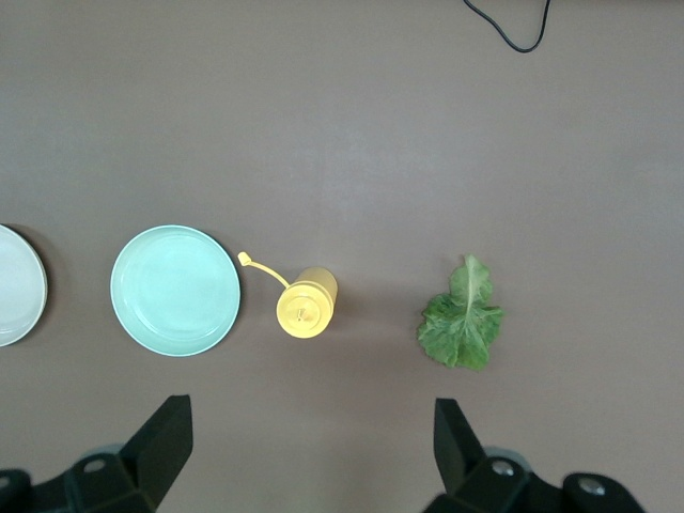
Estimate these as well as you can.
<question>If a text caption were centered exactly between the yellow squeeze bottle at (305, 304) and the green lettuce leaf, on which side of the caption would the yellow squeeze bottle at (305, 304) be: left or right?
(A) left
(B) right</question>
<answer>A</answer>
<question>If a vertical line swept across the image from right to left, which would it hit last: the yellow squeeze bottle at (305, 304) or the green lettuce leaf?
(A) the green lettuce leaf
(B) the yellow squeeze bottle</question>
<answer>B</answer>
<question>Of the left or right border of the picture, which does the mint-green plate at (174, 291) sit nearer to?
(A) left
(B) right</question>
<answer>A</answer>
